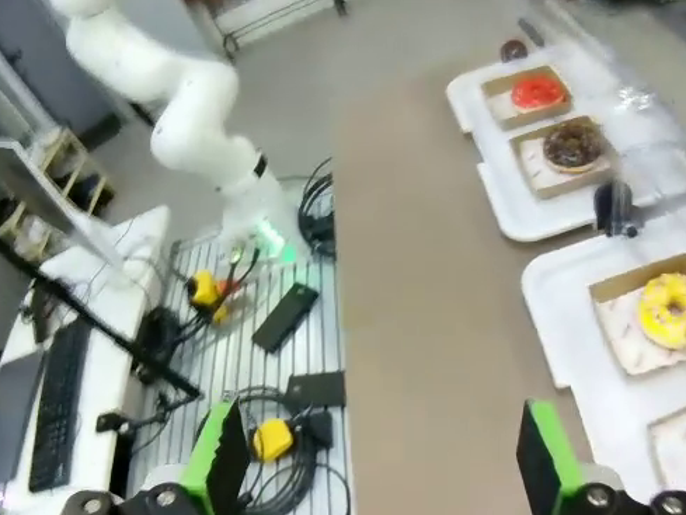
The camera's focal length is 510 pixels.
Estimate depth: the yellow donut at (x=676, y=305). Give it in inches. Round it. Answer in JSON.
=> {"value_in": 19}
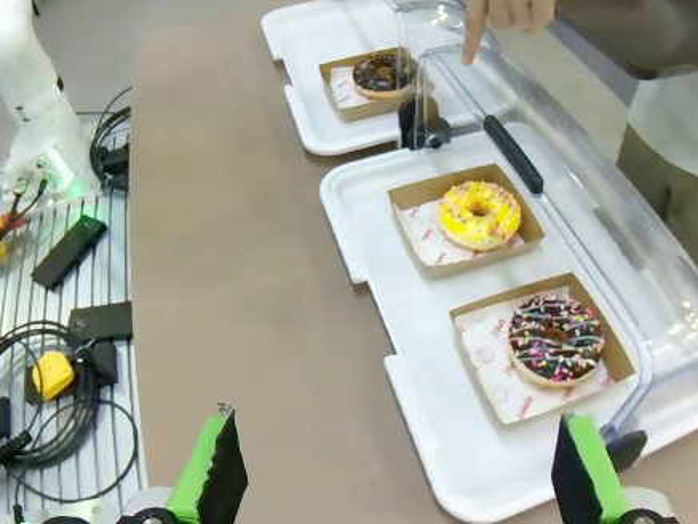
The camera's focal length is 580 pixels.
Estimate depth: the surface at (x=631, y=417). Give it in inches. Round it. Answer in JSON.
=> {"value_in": 16}
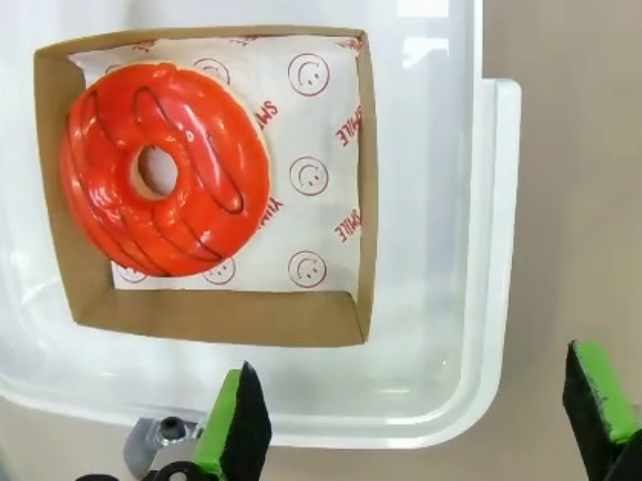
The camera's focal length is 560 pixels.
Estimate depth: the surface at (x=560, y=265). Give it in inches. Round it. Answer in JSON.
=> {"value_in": 10}
